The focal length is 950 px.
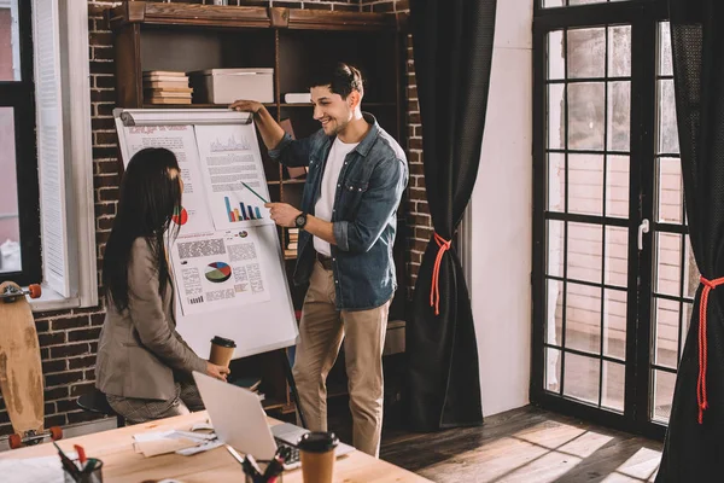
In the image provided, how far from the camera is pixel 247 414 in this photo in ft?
6.77

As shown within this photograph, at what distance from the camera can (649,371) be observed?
4754mm

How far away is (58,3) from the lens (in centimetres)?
440

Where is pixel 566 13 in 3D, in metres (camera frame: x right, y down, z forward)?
(1.06, -1.18, 4.94)

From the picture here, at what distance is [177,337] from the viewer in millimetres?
3443

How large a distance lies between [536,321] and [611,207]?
83 centimetres

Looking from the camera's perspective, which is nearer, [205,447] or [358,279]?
[205,447]

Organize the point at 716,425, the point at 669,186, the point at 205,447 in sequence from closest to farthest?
1. the point at 205,447
2. the point at 716,425
3. the point at 669,186

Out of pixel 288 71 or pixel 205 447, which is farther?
pixel 288 71

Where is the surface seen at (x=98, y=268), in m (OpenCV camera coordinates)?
(-1.29, 0.13, 4.65)

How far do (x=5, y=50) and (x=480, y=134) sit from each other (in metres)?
2.38

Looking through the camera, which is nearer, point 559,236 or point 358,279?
point 358,279

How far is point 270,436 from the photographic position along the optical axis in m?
2.04

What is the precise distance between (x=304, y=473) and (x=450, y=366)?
3.06m

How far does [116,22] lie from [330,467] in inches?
120

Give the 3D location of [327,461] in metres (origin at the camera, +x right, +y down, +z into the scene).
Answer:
(-0.07, 0.46, 2.00)

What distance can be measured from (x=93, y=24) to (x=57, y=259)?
3.73 feet

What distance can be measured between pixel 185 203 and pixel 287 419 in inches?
61.5

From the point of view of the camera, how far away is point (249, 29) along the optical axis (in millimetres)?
4859

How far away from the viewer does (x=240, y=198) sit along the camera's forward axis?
4133 mm

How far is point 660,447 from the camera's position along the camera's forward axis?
183 inches

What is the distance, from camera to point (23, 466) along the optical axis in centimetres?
231

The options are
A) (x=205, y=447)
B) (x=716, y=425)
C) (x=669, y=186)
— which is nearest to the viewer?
(x=205, y=447)
